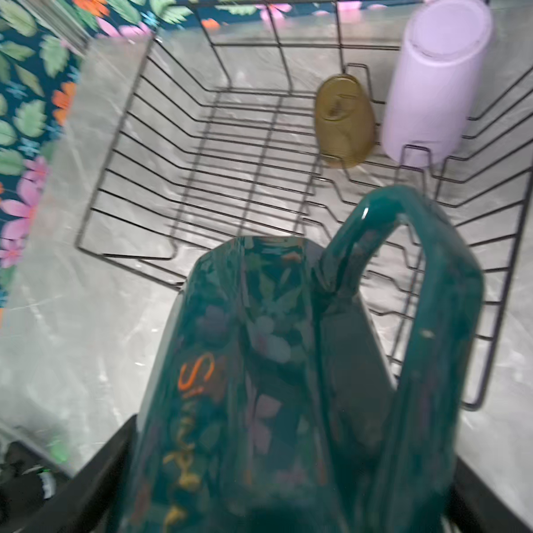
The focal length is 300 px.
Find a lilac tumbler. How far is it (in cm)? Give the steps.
Location: (448, 28)
Opposite edges: (396, 70), (476, 91)
Size in pixels = √((476 − 396)² + (91 − 70)²) = 83 px
Real size ≈ 6.7 cm
Distance from the camera = focal length × real size ÷ size in pixels = 300 × 6.7 ÷ 83 = 24.2 cm
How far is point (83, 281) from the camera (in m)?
0.52
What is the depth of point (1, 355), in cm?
55.8
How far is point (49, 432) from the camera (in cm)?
48.6
